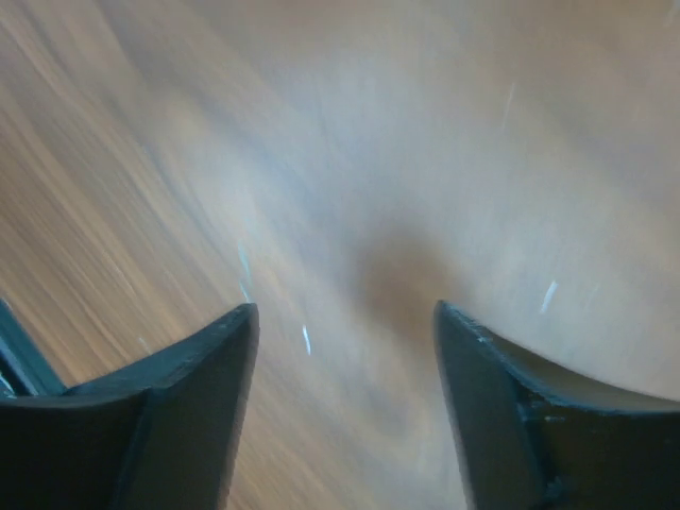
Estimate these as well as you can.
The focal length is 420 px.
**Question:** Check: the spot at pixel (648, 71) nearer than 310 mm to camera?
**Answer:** yes

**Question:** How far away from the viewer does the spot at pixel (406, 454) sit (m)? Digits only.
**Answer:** 0.246

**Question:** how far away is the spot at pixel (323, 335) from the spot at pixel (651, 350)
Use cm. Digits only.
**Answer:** 17.9

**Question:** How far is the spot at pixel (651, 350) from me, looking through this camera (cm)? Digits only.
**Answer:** 21.8

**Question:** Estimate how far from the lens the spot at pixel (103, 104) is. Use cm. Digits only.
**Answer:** 27.6

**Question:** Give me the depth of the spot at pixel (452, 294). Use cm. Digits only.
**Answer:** 23.7

